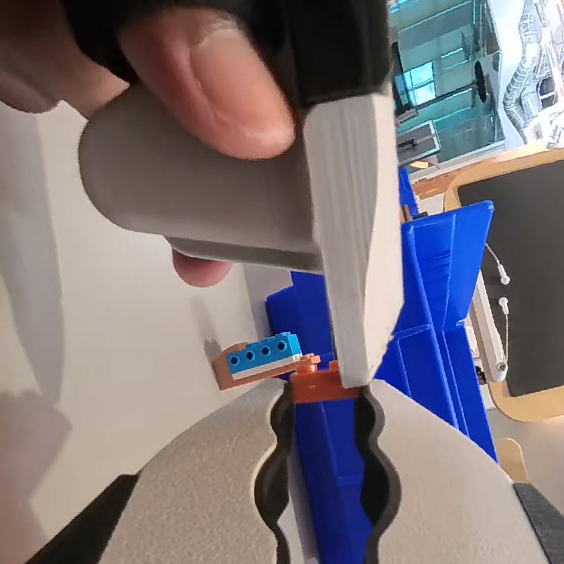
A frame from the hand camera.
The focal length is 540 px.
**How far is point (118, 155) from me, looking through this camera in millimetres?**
115 millimeters

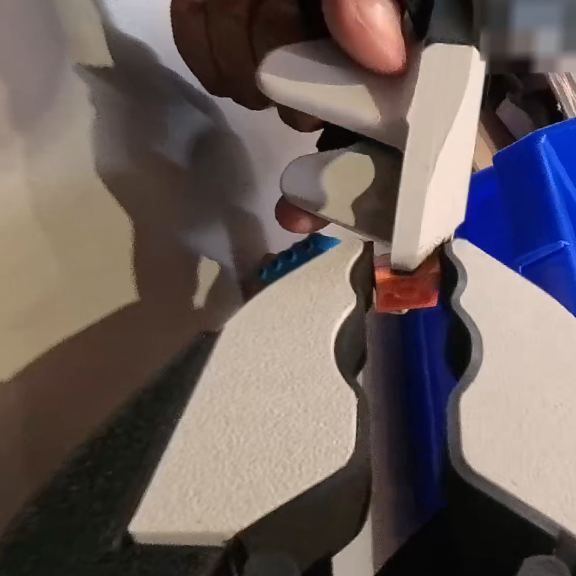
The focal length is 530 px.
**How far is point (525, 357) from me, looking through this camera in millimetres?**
84 millimeters

